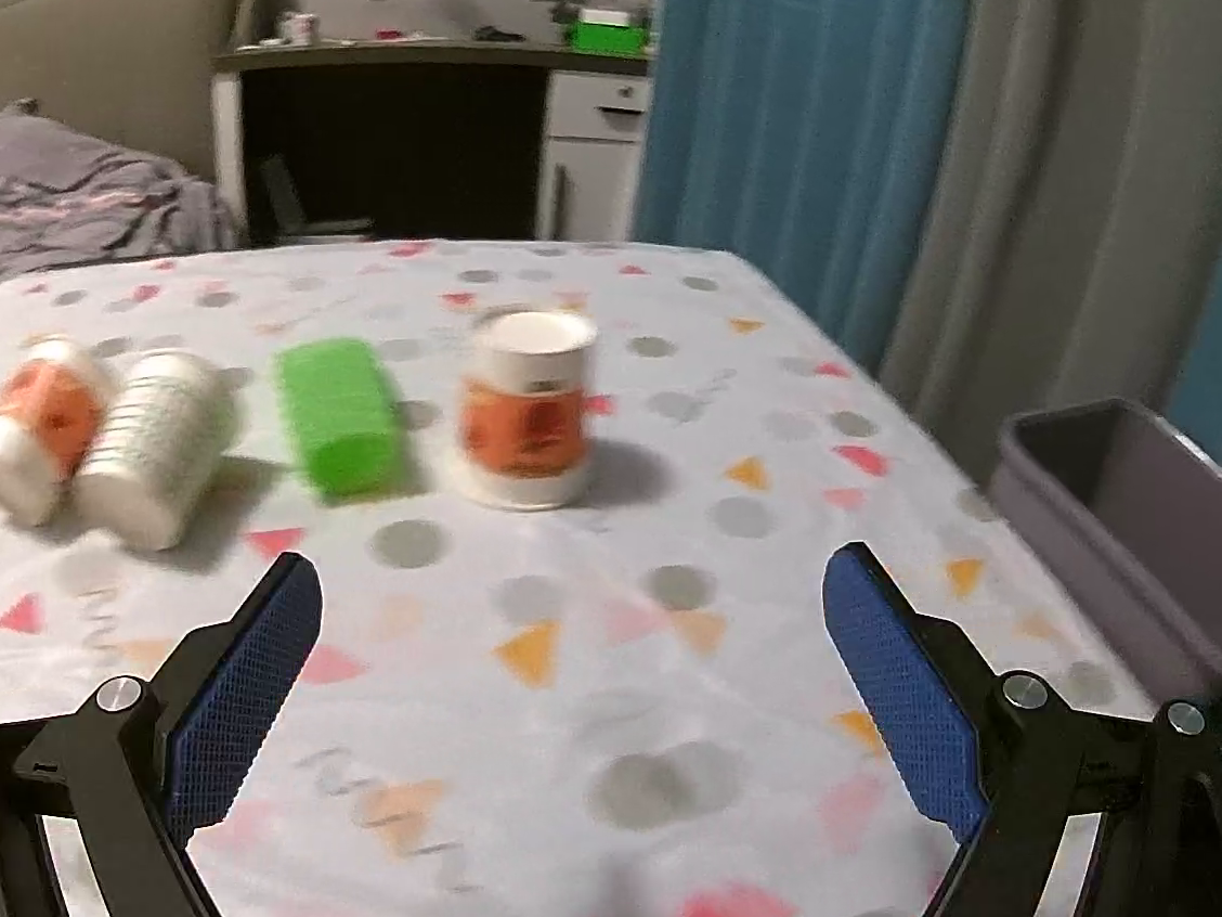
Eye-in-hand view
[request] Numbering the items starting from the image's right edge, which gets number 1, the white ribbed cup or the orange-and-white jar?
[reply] the orange-and-white jar
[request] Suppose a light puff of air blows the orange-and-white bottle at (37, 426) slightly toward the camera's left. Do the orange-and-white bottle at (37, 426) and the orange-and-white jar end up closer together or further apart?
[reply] further apart
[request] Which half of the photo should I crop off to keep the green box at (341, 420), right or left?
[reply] right
